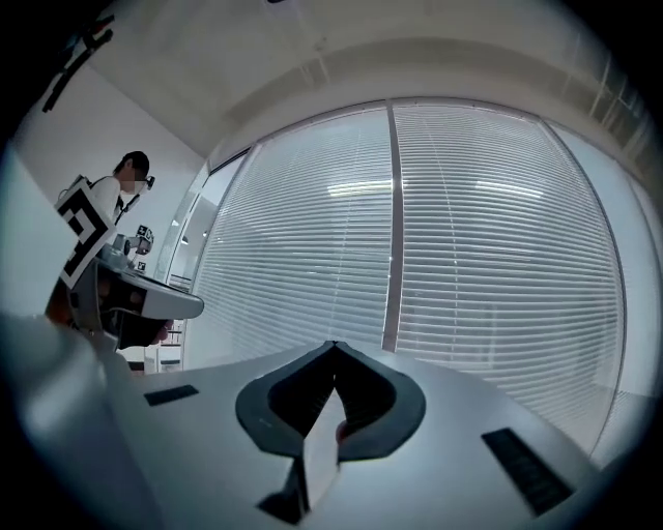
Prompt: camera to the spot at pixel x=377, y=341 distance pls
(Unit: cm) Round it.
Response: 34 centimeters.

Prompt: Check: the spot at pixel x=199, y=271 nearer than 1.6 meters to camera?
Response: Yes.

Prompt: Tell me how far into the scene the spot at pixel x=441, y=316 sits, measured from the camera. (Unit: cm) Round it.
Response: 30 centimeters.

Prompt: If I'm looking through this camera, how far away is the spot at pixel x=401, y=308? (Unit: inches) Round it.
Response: 13 inches.

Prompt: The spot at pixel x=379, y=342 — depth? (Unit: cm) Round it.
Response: 34 centimeters.

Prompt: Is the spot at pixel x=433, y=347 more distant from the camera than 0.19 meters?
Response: Yes.

